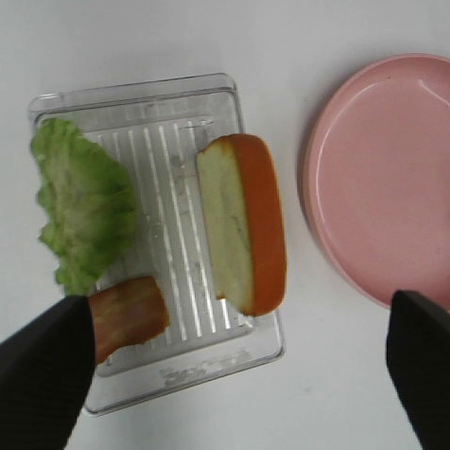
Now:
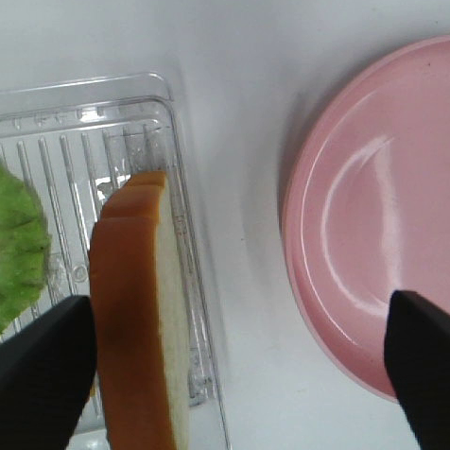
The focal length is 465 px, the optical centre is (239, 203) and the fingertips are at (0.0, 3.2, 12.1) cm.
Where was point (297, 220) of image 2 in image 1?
[313, 187]
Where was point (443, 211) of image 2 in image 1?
[408, 179]
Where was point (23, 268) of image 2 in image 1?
[117, 225]
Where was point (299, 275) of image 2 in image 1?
[321, 226]
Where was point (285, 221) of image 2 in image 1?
[303, 192]
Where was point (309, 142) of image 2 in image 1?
[317, 132]
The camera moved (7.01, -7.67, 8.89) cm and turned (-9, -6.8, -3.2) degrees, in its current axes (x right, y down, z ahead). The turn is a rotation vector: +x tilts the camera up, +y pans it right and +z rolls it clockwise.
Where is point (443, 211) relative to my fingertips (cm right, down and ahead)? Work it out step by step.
Same point in image 1: (408, 179)
Lens distortion: small
With the camera's turn undone = (408, 179) rotated by (9, 6.8, 3.2) degrees = (481, 113)
Parallax in y = 113 - 211 = -98 px
Pixels from centre = 113 - 203 = -90 px
Depth = (focal length * move down - pixels from centre * move ahead) / parallax = (465 * (-7.67) - (-90) * 8.89) / (-98) = (-3566.55 - (-800.1)) / (-98) = -2766.45 / (-98) = 28.2 cm
Right of the camera = (x - centre x) * depth / focal length = (443 - 239) * 28.2 / 465 = 12.4 cm
Down from the camera = (y - centre y) * depth / focal length = (211 - 203) * 28.2 / 465 = 0.5 cm
From the fingertips = (right, down, depth) - fingertips = (12.4, 0.5, 28.2) - (0.0, 3.2, 12.1) = (12.4, -2.7, 16.1) cm
Between the fingers? no
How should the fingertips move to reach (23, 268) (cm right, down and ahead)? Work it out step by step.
Same point in image 1: (117, 225)
Lens distortion: small
With the camera's turn undone = (117, 225) rotated by (9, 6.8, 3.2) degrees = (175, 147)
Parallax in x = 175 - 23 = 152 px
Pixels from centre = 175 - 239 = -64 px
Depth = (focal length * move right - pixels from centre * move ahead) / parallax = (465 * 7.01 - (-64) * 8.89) / 152 = (3259.65 - (-568.96)) / 152 = 3828.61 / 152 = 25.2 cm
Right of the camera = (x - centre x) * depth / focal length = (23 - 239) * 25.2 / 465 = -11.7 cm
Down from the camera = (y - centre y) * depth / focal length = (268 - 203) * 25.2 / 465 = 3.5 cm
From the fingertips = (right, down, depth) - fingertips = (-11.7, 3.5, 25.2) - (0.0, 3.2, 12.1) = (-11.7, 0.3, 13.1) cm
Between the fingers? no
